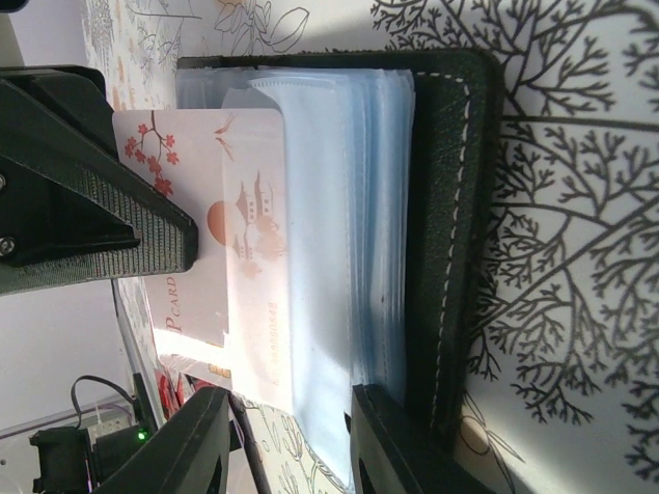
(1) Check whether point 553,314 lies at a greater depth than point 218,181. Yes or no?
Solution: No.
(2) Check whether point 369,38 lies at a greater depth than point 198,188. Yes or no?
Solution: No.
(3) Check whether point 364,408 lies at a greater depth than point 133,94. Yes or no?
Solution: No.
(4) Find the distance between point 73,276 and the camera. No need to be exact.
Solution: About 5 inches.
